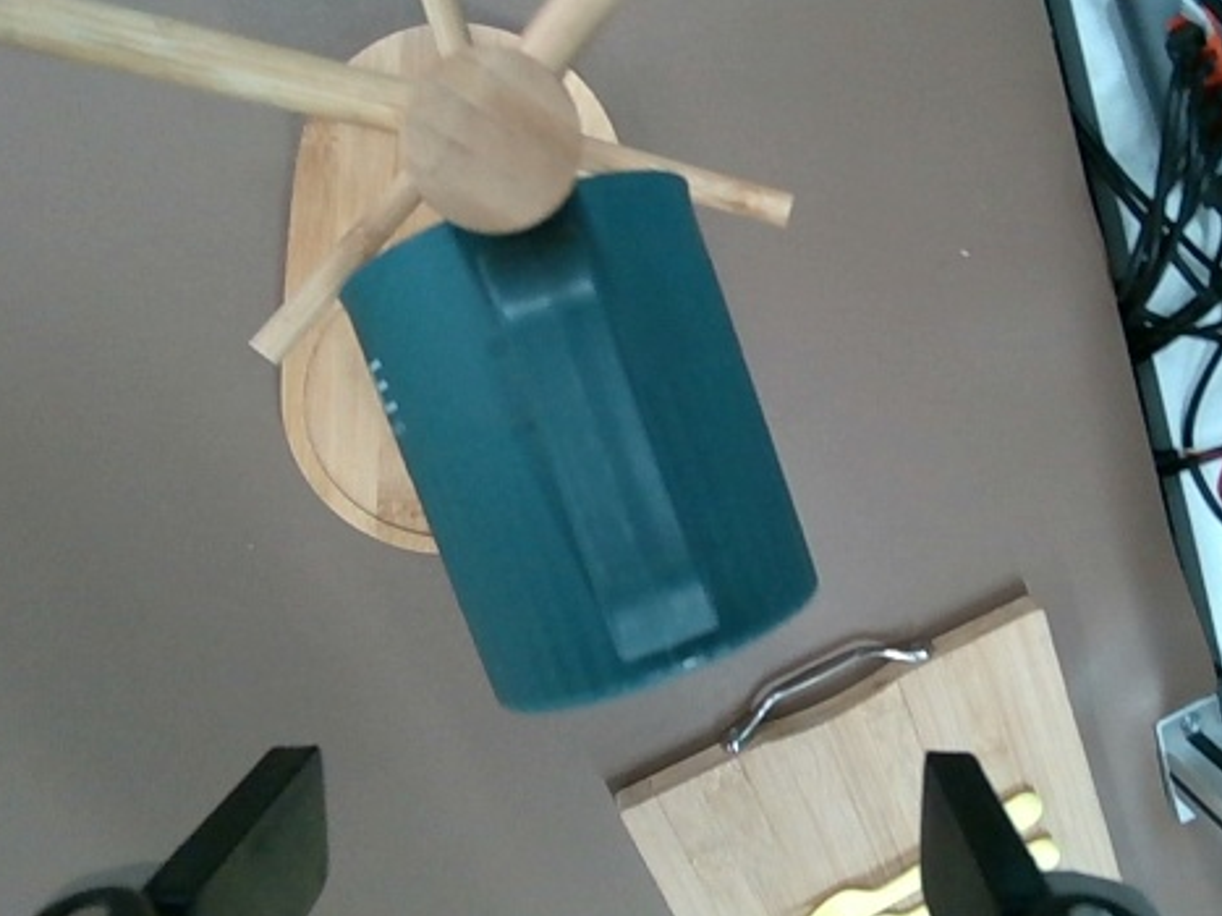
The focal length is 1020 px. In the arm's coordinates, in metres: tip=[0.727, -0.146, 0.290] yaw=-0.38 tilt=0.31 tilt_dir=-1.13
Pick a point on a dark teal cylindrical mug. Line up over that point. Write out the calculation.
Dark teal cylindrical mug: pixel (558, 370)
Spot straight below the gripper: (597, 719)
Gap right in the image ≈ -0.003 m
Gap up in the image ≈ 0.066 m
Image right, in the arm's axes = (cos(yaw), sin(yaw)) = (cos(-0.38), sin(-0.38)) = (0.929, -0.371)
Image up, in the arm's axes = (-sin(yaw), cos(yaw)) = (0.371, 0.929)
Move = gap right × image right + gap up × image up = -0.003 × (0.929, -0.371) + 0.066 × (0.371, 0.929) = (0.022, 0.062) m
Target = tip + move = (0.727, -0.146) + (0.022, 0.062) = (0.749, -0.084) m
Length of the move = √(0.022² + 0.062²) = 0.066 m
Lined up already (within 0.02 m)? 0.066 ≥ 0.02, so no
